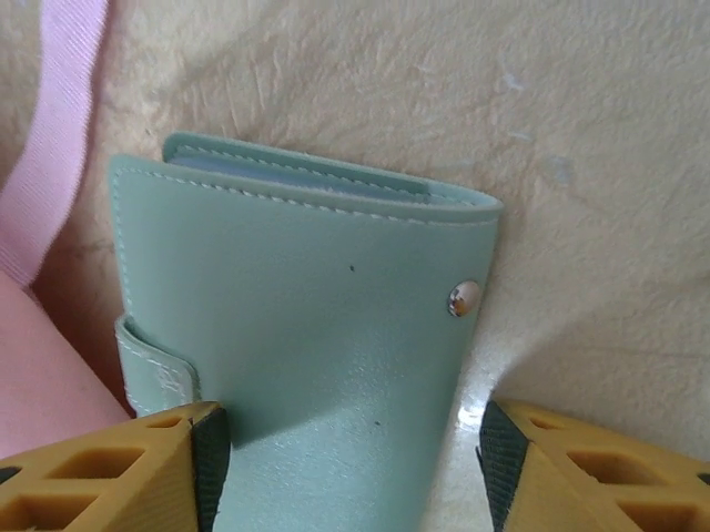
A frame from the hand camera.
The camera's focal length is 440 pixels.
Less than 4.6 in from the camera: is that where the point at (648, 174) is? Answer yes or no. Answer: Yes
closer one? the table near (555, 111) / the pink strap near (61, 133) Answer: The table is nearer the lens.
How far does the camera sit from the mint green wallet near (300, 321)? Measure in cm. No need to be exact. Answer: Maybe 8 cm.
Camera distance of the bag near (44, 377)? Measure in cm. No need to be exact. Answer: 12 cm, roughly.
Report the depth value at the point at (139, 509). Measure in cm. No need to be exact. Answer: Maybe 6 cm.
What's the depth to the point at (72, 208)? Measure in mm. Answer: The depth is 143 mm.
